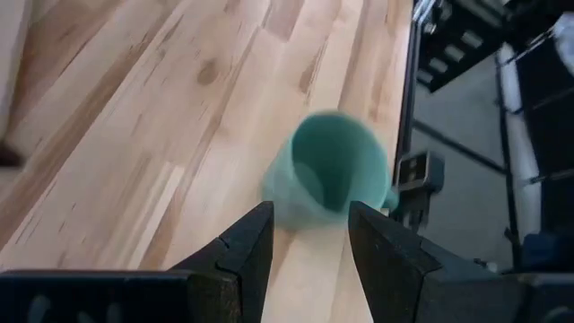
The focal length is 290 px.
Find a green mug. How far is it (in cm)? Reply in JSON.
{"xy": [327, 171], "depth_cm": 29.1}
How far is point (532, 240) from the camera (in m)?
1.678
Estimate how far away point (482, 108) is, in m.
2.081
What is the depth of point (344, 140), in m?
0.256
